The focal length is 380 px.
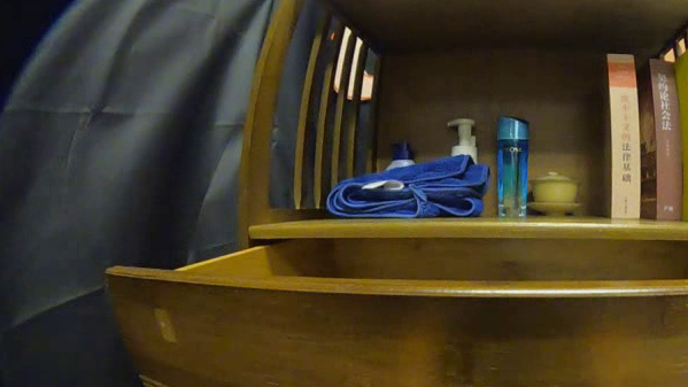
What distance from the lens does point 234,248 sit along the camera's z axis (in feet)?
3.632

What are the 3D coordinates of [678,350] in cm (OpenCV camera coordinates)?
(12.8, 7.0, 9.1)

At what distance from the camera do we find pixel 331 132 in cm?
61.1

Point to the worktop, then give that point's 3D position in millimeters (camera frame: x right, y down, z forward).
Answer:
(517,230), at (142, 33, 285)

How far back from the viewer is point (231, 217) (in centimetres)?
112.0

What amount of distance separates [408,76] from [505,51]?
0.673ft

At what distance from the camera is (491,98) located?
67.1cm

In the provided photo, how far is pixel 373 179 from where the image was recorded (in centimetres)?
49.7

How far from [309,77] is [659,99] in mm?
504

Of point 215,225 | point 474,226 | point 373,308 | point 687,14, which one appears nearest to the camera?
point 373,308

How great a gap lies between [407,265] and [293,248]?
135mm

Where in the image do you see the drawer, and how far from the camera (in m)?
[517,354], 0.122 m

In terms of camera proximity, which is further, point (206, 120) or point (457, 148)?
point (206, 120)

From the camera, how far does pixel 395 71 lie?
767 mm

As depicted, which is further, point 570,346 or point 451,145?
point 451,145

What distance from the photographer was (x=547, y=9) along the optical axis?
0.496m

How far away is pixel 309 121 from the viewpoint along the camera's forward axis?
0.537m

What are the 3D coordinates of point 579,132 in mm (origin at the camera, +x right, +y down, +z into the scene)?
(413, -148, 588)

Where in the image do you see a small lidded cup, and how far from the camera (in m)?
[555,191], 0.518 m

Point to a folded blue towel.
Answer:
(410, 187)

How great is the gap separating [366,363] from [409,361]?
2.0 cm

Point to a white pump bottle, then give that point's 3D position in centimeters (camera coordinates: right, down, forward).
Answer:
(463, 139), at (20.5, -11.4, 64.6)

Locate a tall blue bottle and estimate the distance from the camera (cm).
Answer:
(511,167), 57.9 cm
